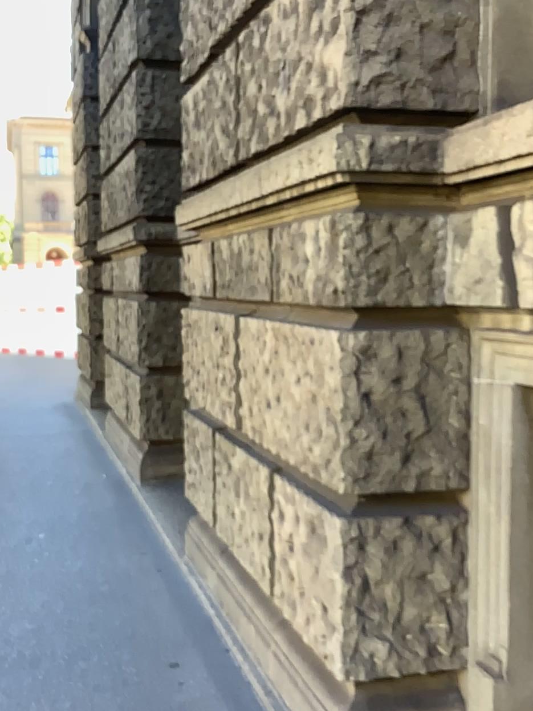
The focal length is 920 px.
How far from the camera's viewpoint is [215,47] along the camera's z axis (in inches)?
144

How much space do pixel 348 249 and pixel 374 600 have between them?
948 mm

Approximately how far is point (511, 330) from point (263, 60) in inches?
52.2

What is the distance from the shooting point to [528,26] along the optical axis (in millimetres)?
2435

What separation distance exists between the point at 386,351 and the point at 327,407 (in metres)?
0.23

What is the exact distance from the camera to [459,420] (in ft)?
8.29

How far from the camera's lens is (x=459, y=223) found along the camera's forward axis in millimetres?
2415

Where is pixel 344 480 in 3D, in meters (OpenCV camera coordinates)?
(0.21, 0.33, 2.45)

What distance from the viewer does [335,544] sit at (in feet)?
8.23

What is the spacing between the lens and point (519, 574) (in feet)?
7.79

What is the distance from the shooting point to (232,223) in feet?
11.3

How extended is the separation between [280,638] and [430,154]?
1657 mm

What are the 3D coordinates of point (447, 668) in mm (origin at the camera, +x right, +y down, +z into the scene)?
(507, 879, 2611)

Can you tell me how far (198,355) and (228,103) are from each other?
1.21m

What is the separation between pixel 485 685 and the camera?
2.52m

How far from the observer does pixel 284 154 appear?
2.78 m

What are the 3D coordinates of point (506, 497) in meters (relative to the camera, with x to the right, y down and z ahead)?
(0.61, 0.36, 2.36)
